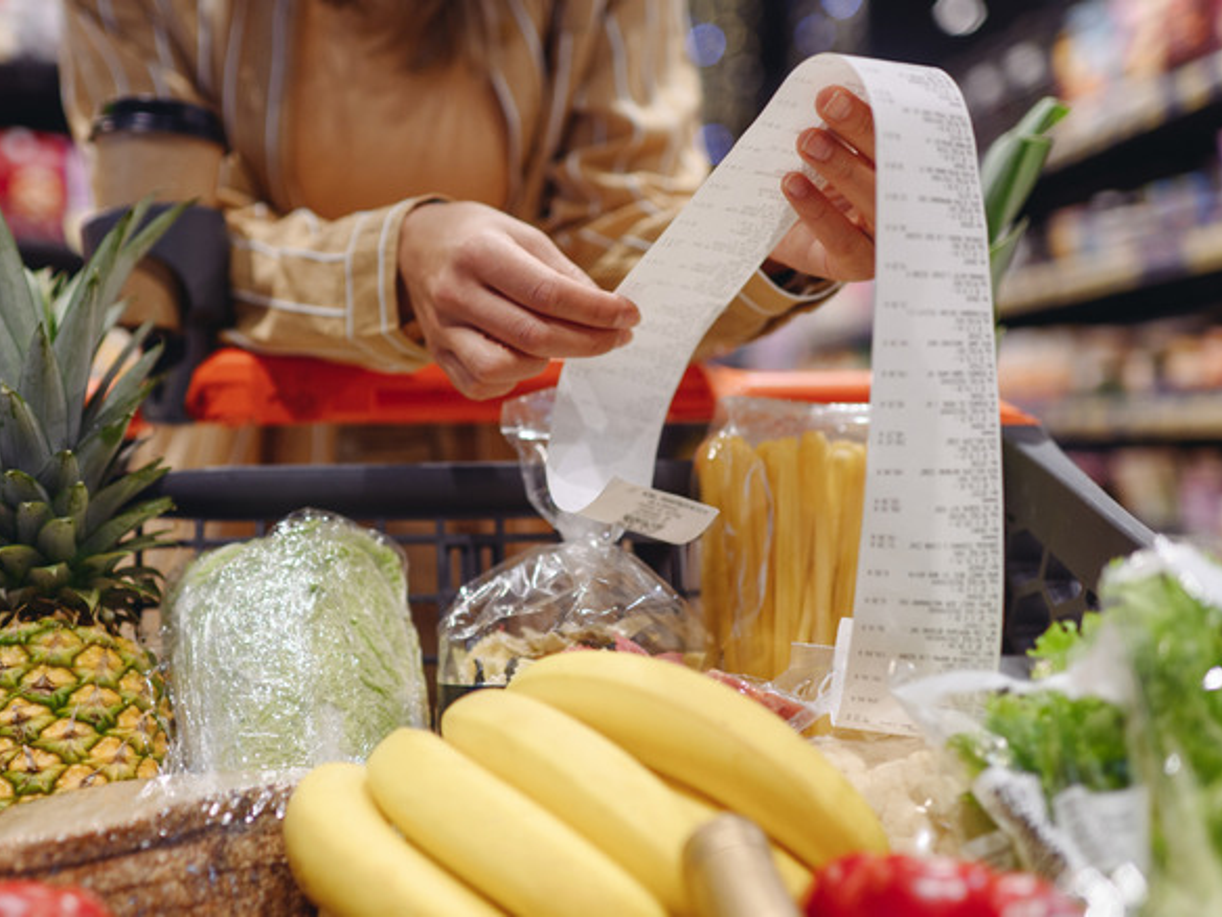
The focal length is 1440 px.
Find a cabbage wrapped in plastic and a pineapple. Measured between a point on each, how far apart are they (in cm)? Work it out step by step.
Cabbage wrapped in plastic: pixel (293, 647), depth ≈ 81.3 cm
Pineapple: pixel (32, 520), depth ≈ 78.0 cm
Offset in the image plane ≈ 15.6 cm
Depth offset = 81.3 - 78.0 = 3.3 cm
Distance = √(offset in the image plane² + depth offset²) = √(15.6² + 3.3²) = 15.9 cm
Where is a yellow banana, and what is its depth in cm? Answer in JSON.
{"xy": [712, 746], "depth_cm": 57.0}
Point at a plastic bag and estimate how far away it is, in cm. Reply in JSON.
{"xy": [559, 587], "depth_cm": 82.7}
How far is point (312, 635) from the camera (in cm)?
82.0
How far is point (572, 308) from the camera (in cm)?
74.5
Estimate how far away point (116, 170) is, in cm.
100.6
